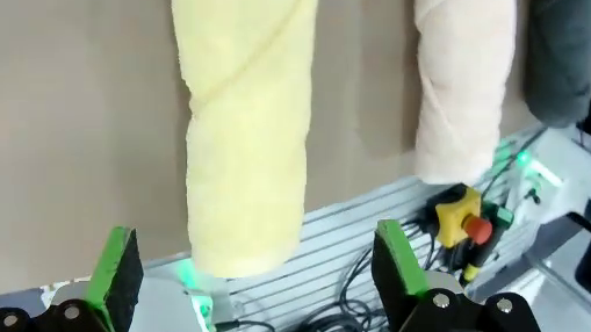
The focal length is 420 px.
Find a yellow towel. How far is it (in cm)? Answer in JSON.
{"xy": [245, 93], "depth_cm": 21.7}
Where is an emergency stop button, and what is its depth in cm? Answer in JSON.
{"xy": [466, 222], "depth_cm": 60.1}
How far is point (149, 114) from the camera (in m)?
0.274
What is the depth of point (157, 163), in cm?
29.0
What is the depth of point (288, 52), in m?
0.215
